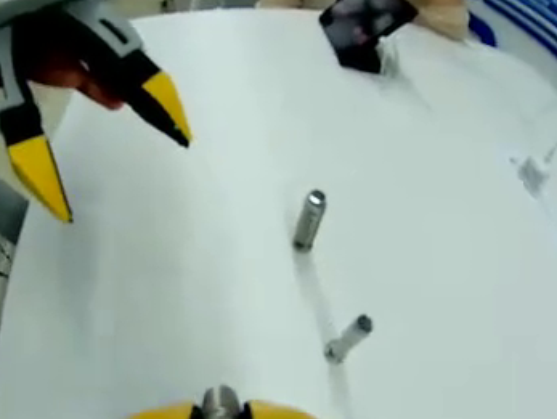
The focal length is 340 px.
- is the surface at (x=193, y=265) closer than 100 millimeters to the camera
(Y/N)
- N
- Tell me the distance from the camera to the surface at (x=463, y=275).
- 265 millimeters
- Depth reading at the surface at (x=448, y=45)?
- 650 millimeters
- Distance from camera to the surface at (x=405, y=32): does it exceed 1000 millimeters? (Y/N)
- N
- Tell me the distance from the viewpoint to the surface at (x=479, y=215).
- 313 millimeters
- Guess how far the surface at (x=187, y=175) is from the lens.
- 299 millimeters
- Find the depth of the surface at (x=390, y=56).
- 525 millimeters
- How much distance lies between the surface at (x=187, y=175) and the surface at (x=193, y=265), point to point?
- 95 millimeters
